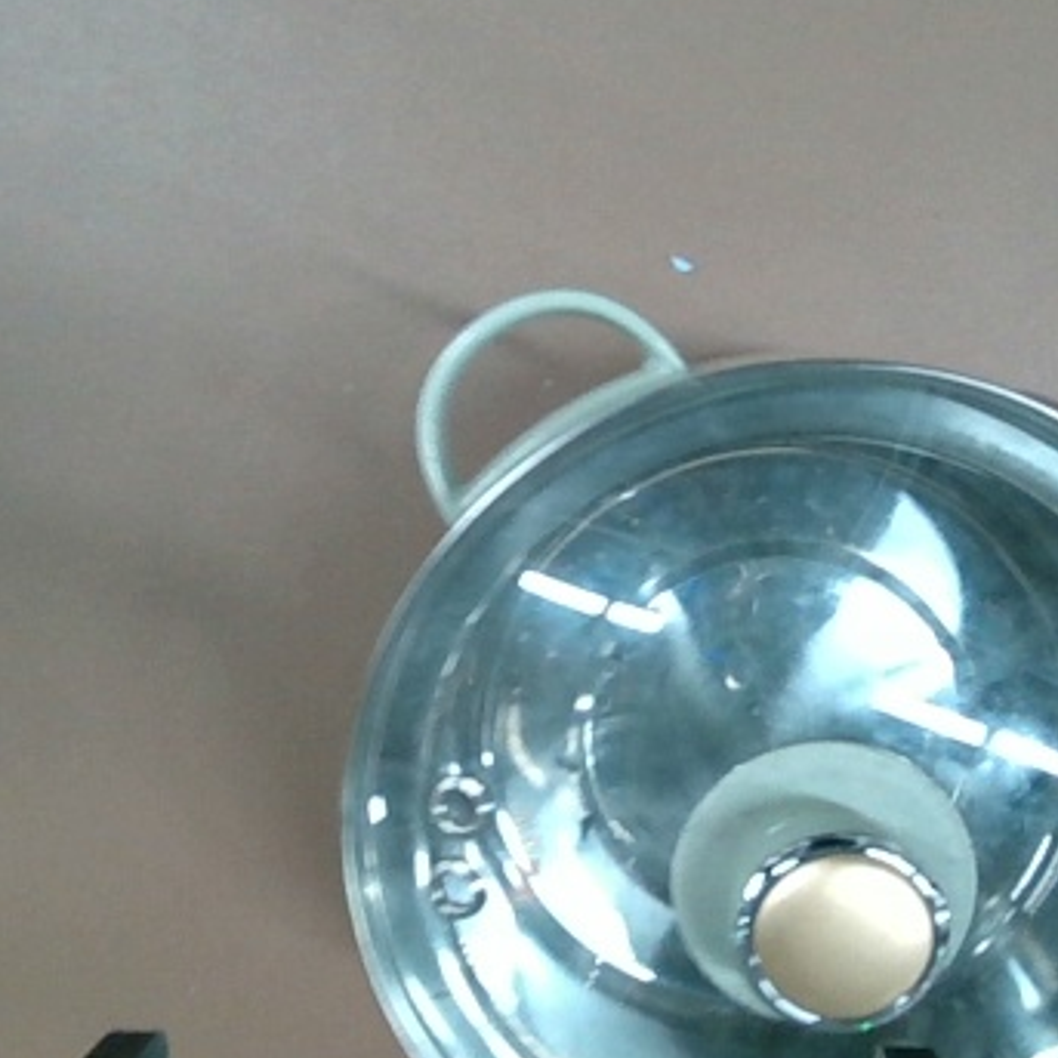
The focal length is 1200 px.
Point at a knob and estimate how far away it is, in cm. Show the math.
Location: (843, 936)
Edges: (750, 926), (934, 943)
Apparent size = sqrt((934 - 750)**2 + (943 - 926)**2) = 185 px
Physical size ~ 3.8 cm
Depth = focal length * physical size / apparent size = 1200 * 3.8 / 185 = 24.6 cm
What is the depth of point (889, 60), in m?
0.39
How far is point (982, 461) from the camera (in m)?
0.29
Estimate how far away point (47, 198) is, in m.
0.41
